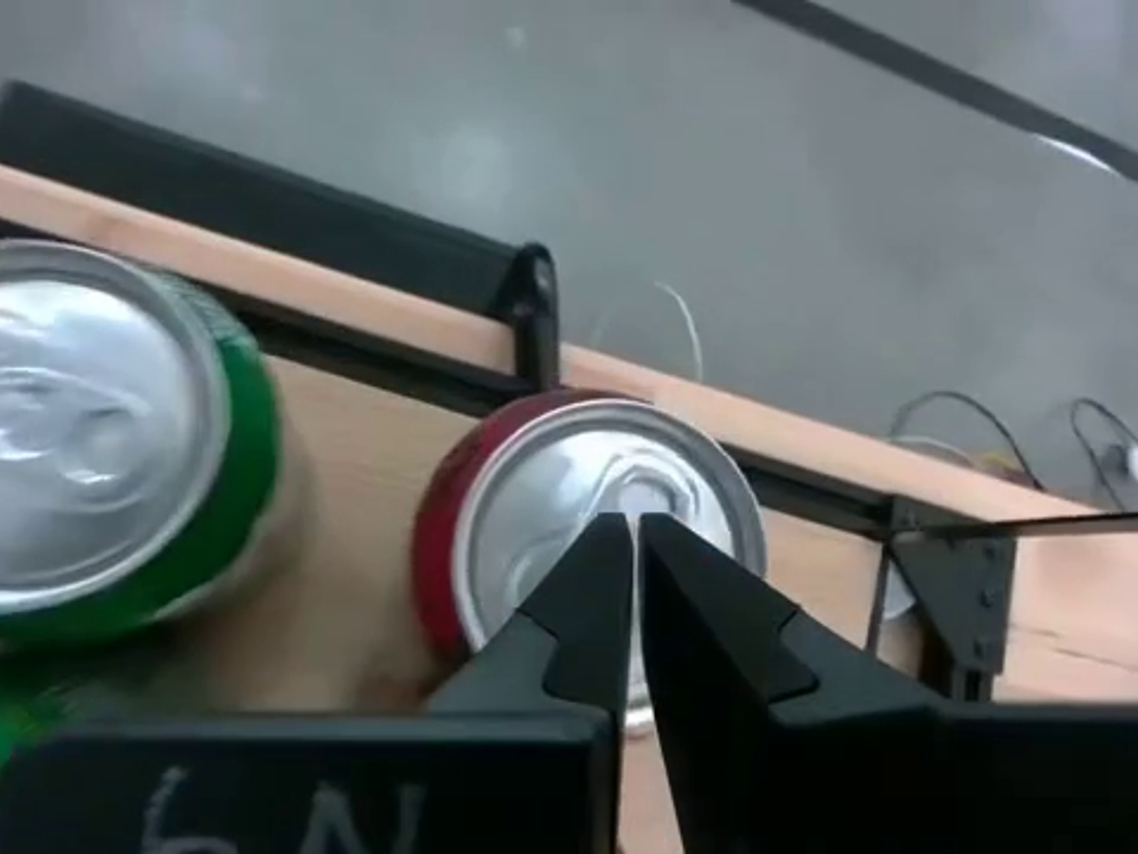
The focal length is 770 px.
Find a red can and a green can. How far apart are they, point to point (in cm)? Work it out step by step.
Red can: at (529, 513), depth ≈ 12.4 cm
Green can: at (46, 451), depth ≈ 10.9 cm
Difference across the image ≈ 6.9 cm
Depth difference = 12.4 − 10.9 = 1.5 cm
Total distance = √(difference across the image² + depth difference²) = √(6.9² + 1.5²) = 7.1 cm
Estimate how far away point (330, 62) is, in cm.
119.6
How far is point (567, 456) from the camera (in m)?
0.128
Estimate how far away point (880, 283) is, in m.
1.350
